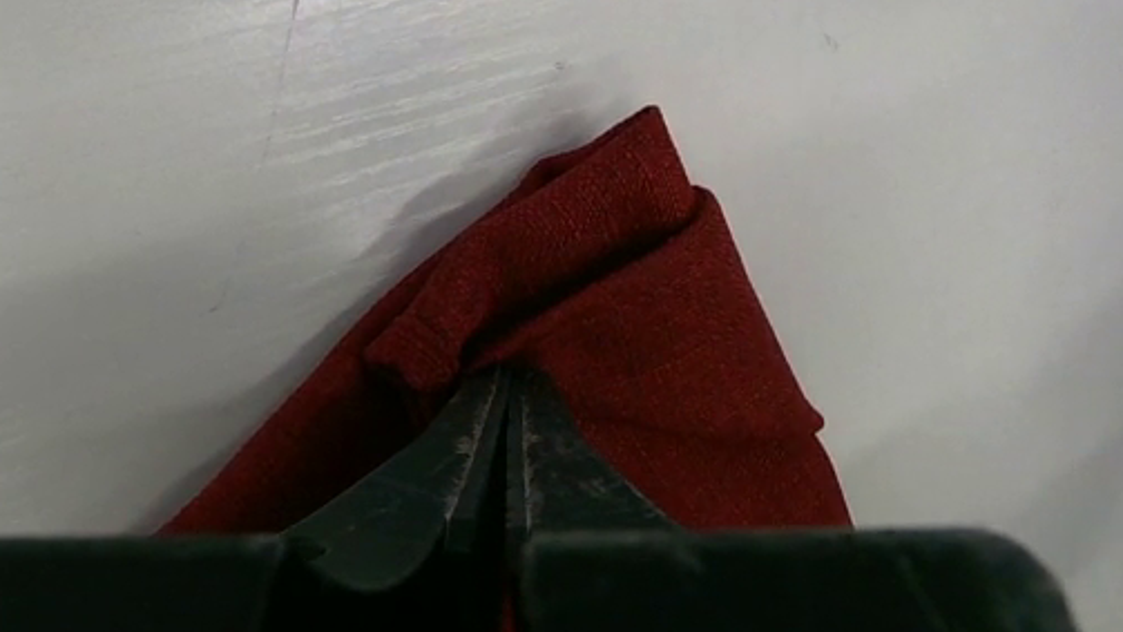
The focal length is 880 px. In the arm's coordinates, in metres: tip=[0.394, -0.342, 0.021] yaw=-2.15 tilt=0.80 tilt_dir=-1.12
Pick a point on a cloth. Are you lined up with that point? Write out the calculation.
Cloth: at (650, 300)
Going straight down, the gripper lands at: (489, 368)
Gap right in the image ≈ 0.026 m
Gap up in the image ≈ 0.013 m
Image right, in the arm's axes = (cos(yaw), sin(yaw)) = (cos(-2.15), sin(-2.15)) = (-0.547, -0.837)
Image up, in the arm's axes = (-sin(yaw), cos(yaw)) = (0.837, -0.547)
Move = gap right × image right + gap up × image up = 0.026 × (-0.547, -0.837) + 0.013 × (0.837, -0.547) = (-0.003, -0.029) m
New position = tip + move = (0.394, -0.342) + (-0.003, -0.029) = (0.391, -0.371) m
Length of the move = √((-0.003)² + (-0.029)²) = 0.029 m
Lined up (within 0.02 m)? 0.029 ≥ 0.02, so no
